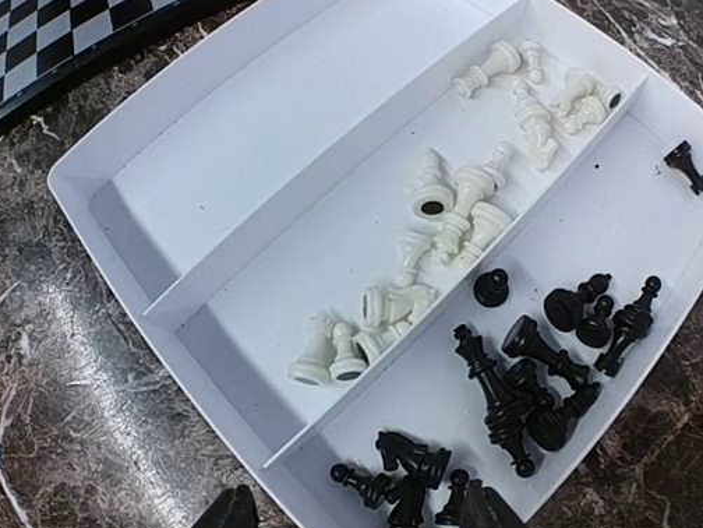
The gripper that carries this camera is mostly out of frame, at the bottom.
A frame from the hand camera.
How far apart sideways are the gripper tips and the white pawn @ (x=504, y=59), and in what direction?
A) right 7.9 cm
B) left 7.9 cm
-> A)
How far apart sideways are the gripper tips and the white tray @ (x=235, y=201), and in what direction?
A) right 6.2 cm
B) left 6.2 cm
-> B)
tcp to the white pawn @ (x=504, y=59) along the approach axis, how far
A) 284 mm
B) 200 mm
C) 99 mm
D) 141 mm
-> B)
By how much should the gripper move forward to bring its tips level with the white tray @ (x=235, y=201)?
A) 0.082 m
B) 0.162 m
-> B)
